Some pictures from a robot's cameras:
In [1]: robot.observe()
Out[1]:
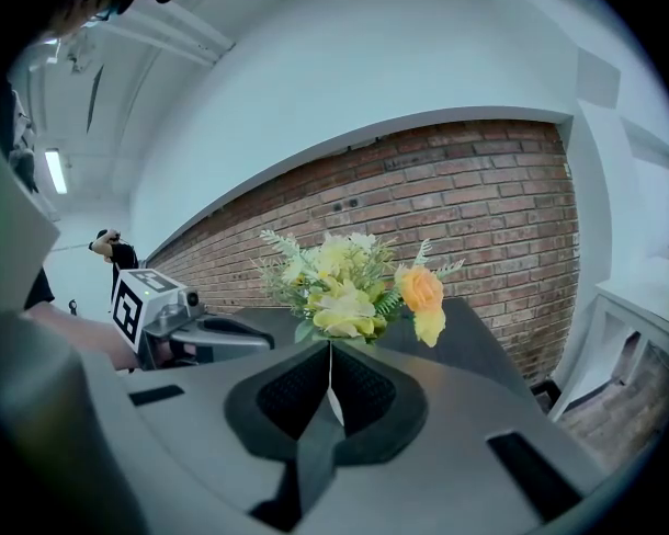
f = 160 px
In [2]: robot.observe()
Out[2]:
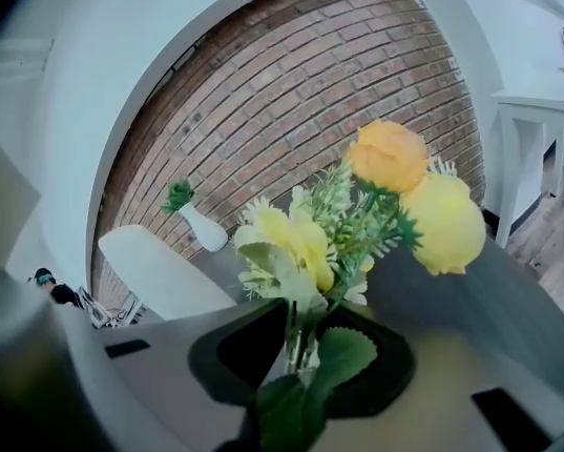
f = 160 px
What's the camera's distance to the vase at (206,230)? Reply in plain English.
The distance from the camera to the vase at (206,230) comes out to 572 mm.
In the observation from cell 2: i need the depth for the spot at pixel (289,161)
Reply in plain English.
The camera is separated from the spot at pixel (289,161) by 562 mm.
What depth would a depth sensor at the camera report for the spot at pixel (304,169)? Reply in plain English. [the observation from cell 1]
Measured from the camera, the spot at pixel (304,169) is 690 mm away.
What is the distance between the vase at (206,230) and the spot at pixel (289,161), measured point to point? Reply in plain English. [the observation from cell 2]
A string stretched from the vase at (206,230) to the spot at pixel (289,161) would measure 402 mm.
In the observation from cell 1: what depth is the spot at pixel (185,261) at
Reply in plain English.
The spot at pixel (185,261) sits 1274 mm from the camera.
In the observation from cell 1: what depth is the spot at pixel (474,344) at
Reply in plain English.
The spot at pixel (474,344) lies at roughly 326 mm from the camera.
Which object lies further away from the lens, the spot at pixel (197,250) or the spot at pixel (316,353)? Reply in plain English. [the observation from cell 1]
Of the spot at pixel (197,250) and the spot at pixel (316,353), the one with the larger depth is the spot at pixel (197,250).
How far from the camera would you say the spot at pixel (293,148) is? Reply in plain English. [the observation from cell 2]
In camera coordinates, the spot at pixel (293,148) has a depth of 538 mm.
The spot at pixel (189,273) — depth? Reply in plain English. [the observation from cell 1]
The z-distance from the camera to the spot at pixel (189,273) is 1286 mm.
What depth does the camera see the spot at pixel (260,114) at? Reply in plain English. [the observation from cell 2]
From the lens, the spot at pixel (260,114) is about 486 mm away.
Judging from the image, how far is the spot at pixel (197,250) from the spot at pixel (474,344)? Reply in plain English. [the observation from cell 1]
The spot at pixel (197,250) and the spot at pixel (474,344) sit about 1739 mm from each other.
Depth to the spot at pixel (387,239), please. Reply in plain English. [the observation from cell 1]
The distance from the camera to the spot at pixel (387,239) is 638 mm.
